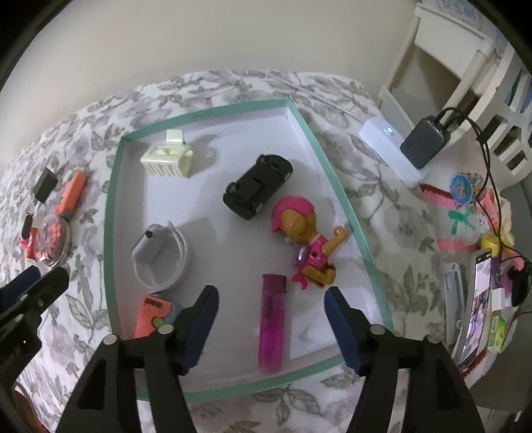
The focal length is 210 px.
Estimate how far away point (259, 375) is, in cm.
14.7
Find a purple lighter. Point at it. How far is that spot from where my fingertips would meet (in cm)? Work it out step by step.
Where the fingertips would meet: at (271, 291), depth: about 12.9 cm
Purple lighter: at (273, 316), depth: about 16.0 cm
Ahead = object depth - fingertip depth = 16.0 - 12.9 = 3.1 cm
Right of the fingertips: about 0.2 cm
Down from the fingertips: about 3.1 cm
Distance = sqrt(ahead^2 + right^2 + down^2) = sqrt(3.1^2 + 0.2^2 + 3.1^2) = 4.4 cm
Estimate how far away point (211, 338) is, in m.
0.158
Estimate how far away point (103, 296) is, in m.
0.159
